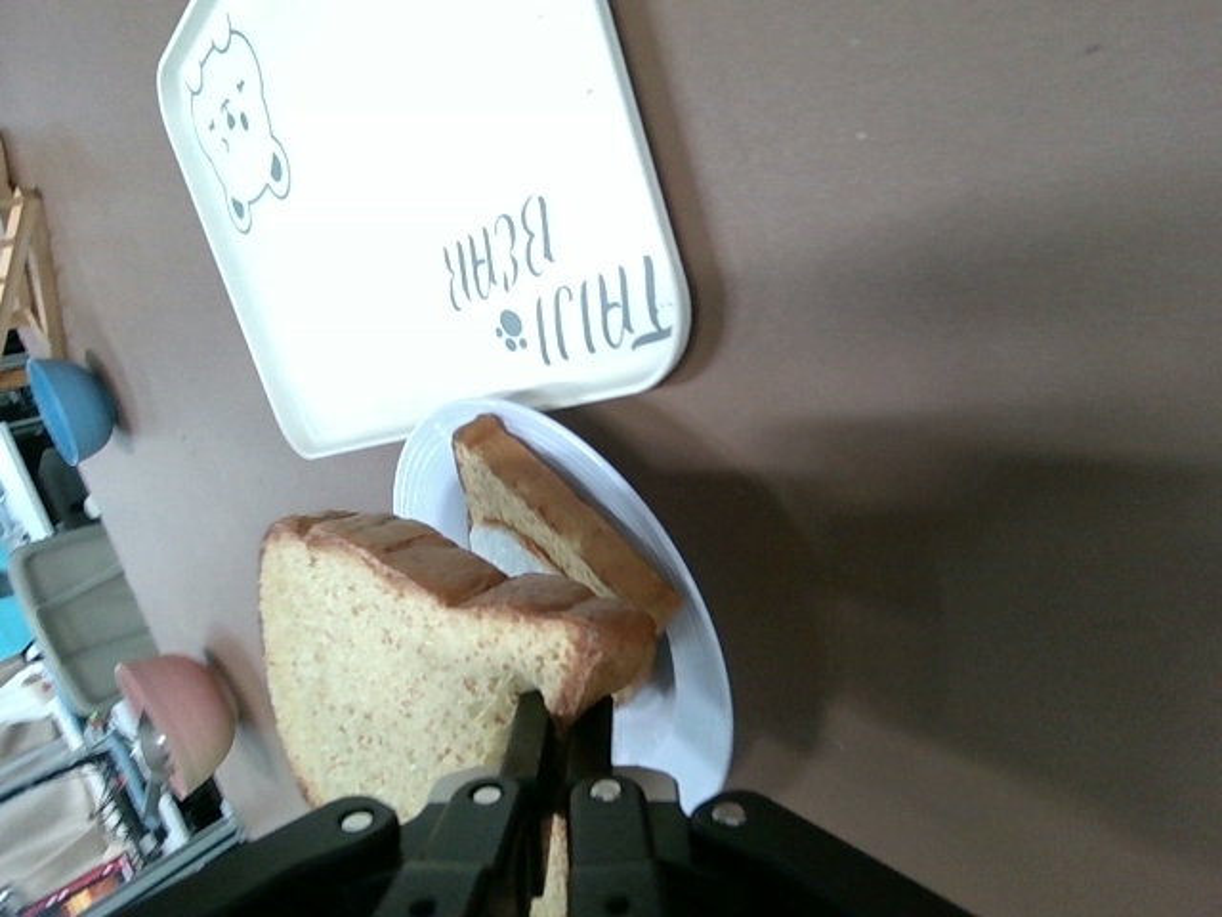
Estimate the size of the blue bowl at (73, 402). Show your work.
Real span ≈ 12.1 cm
Edge pixels: (49, 359), (98, 449)
Span in pixels = √((98 − 49)² + (449 − 359)²) = 102 px
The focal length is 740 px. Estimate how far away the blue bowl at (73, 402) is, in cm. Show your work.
Depth = focal length × real span / span in pixels = 740 × 12.1 / 102 = 87.8 cm
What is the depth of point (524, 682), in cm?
15.6
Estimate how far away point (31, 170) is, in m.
0.797
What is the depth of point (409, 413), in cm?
42.2
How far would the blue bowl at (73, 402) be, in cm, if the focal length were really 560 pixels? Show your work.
Depth = focal length × real span / span in pixels = 560 × 12.1 / 102 = 66.4 cm
